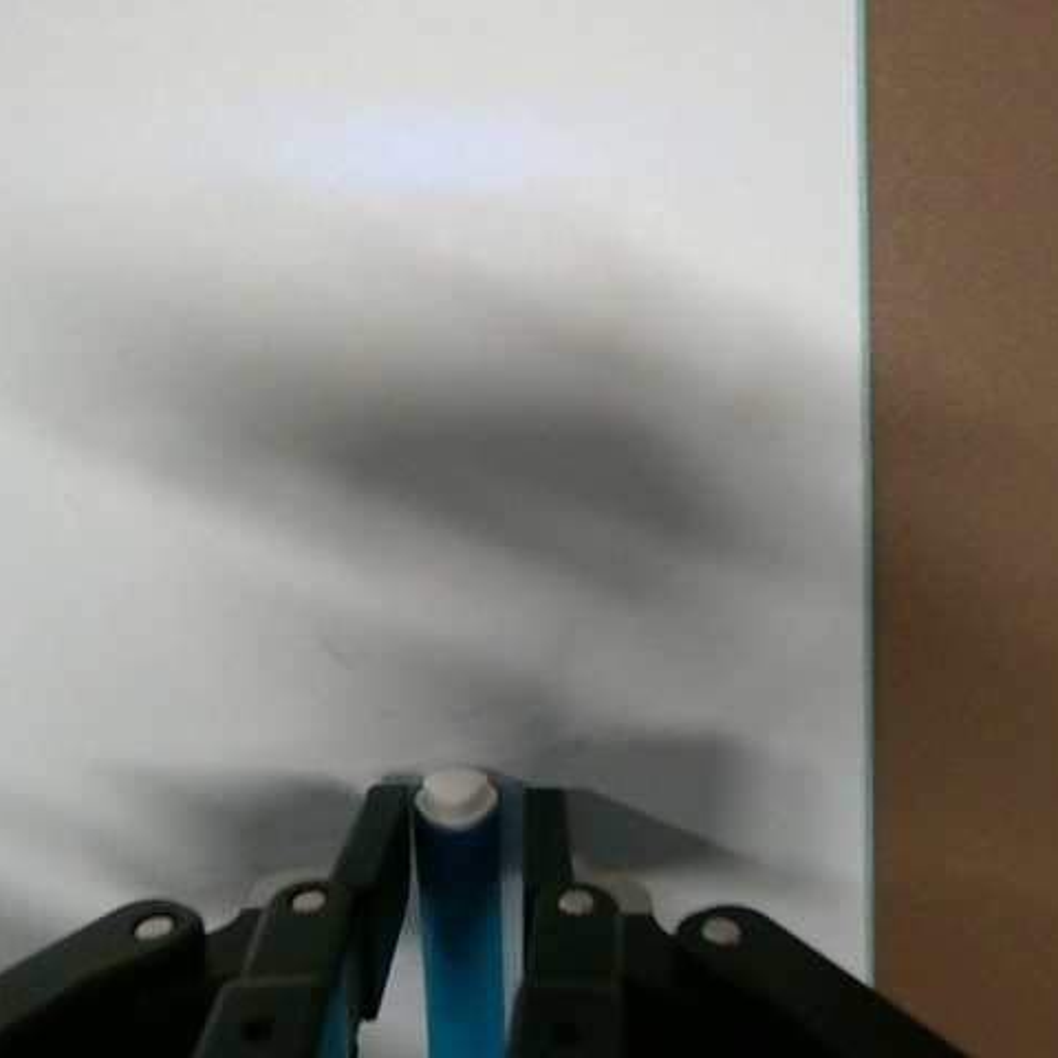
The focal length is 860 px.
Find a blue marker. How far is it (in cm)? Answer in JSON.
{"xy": [457, 805], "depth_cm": 15.2}
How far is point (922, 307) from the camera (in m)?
0.144
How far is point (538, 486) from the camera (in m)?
0.151
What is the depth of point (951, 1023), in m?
0.176
